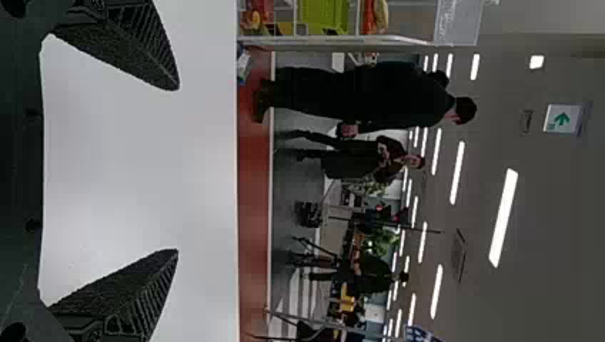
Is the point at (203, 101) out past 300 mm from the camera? Yep.
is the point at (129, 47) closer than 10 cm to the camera Nope.
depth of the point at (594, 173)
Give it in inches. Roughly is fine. From where the picture was taken, the point at (594, 173) is about 96 in away.
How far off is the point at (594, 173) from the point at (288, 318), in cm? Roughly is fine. The distance from the point at (288, 318) to the point at (594, 173) is 316 cm.
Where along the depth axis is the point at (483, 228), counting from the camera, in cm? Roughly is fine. The camera is separated from the point at (483, 228) by 448 cm.
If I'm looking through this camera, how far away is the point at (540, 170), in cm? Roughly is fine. The camera sees the point at (540, 170) at a depth of 320 cm.
